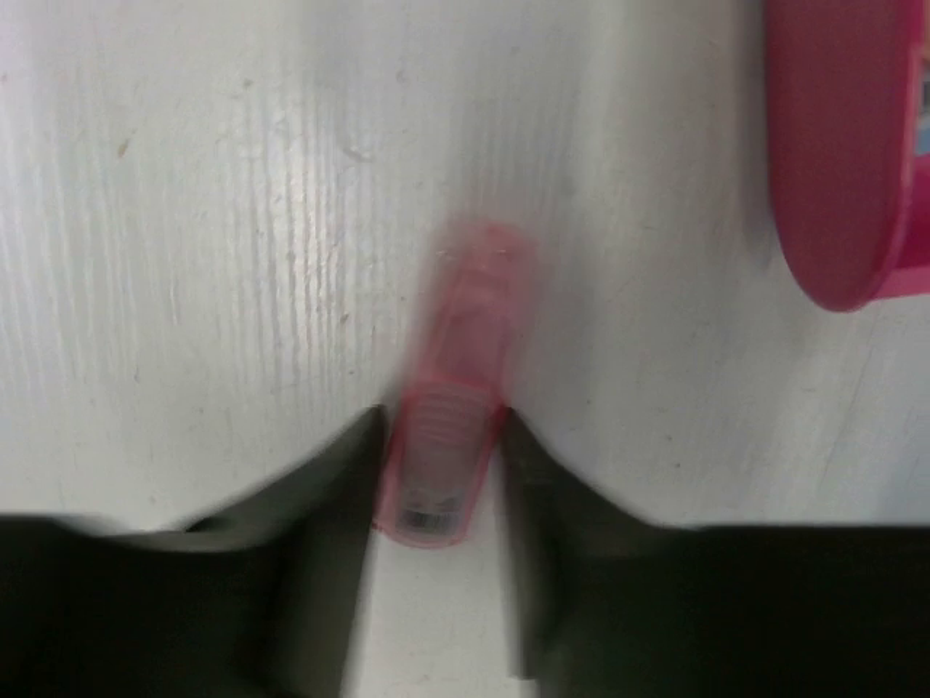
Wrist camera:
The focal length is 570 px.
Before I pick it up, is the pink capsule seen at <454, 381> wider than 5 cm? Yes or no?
no

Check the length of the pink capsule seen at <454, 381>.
Best guess, 8.8 cm.

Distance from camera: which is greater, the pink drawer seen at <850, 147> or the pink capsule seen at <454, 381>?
The pink capsule lies farther out.

